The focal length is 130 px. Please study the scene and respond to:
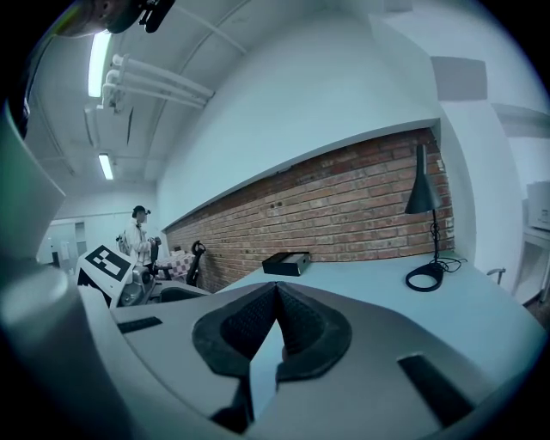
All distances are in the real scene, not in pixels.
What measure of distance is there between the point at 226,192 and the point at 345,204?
995 mm

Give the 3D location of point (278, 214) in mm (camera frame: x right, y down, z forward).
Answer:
(9, -31, 968)

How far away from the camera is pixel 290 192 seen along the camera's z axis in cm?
89.6

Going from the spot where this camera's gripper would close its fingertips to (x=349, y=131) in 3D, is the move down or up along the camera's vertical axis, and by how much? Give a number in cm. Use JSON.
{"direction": "up", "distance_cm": 49.0}

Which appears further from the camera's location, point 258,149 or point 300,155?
point 258,149

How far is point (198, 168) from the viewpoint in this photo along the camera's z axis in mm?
1396

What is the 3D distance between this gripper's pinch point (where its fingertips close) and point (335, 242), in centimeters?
74.6

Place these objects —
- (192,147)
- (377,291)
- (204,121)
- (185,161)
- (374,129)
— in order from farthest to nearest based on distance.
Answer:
(185,161) → (192,147) → (204,121) → (374,129) → (377,291)

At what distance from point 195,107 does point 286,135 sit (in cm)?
193.4

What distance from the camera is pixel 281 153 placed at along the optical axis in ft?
2.468

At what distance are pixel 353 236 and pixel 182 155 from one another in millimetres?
2504

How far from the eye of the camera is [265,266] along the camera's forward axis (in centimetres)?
80.1

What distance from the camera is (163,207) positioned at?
107.49 inches

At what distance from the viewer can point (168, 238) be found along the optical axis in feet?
10.559

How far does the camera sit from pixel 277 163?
77.6cm

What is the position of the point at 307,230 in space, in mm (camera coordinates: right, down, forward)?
(203, 82, 849)

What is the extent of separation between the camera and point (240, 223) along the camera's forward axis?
1216mm

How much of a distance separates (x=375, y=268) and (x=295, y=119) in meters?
0.947

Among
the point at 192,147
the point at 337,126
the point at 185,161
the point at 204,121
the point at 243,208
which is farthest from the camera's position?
the point at 185,161

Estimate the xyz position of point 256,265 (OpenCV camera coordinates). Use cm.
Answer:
(-18.8, 43.9, 114.9)

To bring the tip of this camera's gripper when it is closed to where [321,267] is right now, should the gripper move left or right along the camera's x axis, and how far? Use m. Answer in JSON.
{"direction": "right", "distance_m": 0.276}

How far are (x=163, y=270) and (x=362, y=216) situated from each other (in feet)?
7.384

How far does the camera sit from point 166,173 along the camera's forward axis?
2431mm

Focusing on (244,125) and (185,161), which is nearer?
(244,125)

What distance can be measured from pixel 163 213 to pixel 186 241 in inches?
56.55

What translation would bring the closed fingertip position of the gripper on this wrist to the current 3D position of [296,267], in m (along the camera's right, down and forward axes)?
(0.117, 0.216, 0.572)

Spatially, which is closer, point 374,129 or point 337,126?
point 374,129
